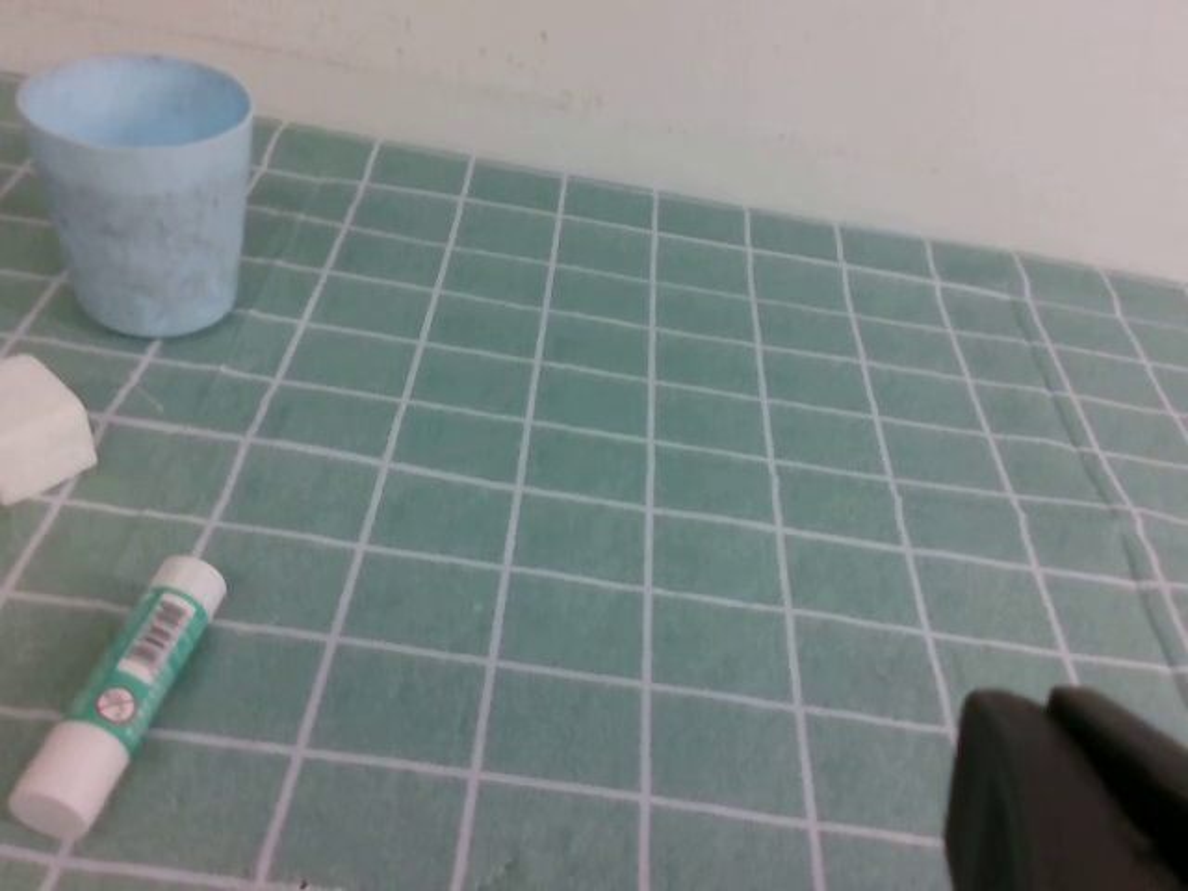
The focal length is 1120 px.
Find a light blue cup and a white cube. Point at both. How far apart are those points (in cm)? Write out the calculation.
Light blue cup: at (147, 192), depth ≈ 38.6 cm
White cube: at (39, 426), depth ≈ 35.3 cm
Offset in the image plane ≈ 8.4 cm
Depth offset = 38.6 - 35.3 = 3.3 cm
Straight-line distance = sqrt(offset in the image plane^2 + depth offset^2) = sqrt(8.4^2 + 3.3^2) = 9.0 cm
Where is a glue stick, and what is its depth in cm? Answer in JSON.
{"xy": [117, 695], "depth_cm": 29.2}
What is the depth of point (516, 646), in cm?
35.0
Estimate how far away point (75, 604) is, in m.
0.335
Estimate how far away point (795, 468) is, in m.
0.441
